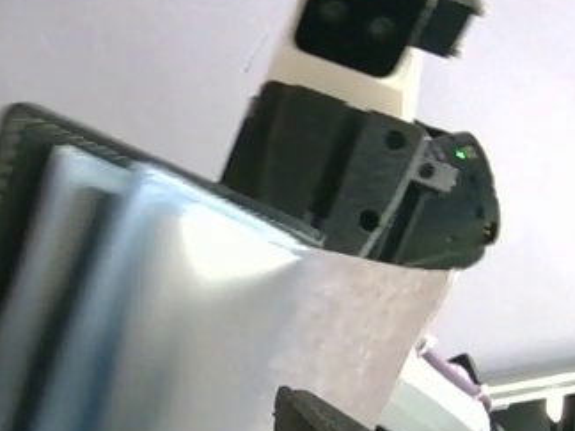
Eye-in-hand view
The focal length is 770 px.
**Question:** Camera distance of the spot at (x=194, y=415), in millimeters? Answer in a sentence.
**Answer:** The spot at (x=194, y=415) lies at roughly 154mm from the camera.

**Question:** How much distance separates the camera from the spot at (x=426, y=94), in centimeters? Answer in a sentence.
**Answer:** The camera sees the spot at (x=426, y=94) at a depth of 80.7cm.

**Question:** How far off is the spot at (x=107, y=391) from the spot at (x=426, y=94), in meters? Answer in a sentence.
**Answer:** In the real scene, the spot at (x=426, y=94) and the spot at (x=107, y=391) are separated by 0.699m, point to point.

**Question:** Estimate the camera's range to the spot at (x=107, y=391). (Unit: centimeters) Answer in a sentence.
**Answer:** The spot at (x=107, y=391) is at a depth of 14.3cm.

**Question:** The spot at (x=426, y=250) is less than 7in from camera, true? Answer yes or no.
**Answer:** No

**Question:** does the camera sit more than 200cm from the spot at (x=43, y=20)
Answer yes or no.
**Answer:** No

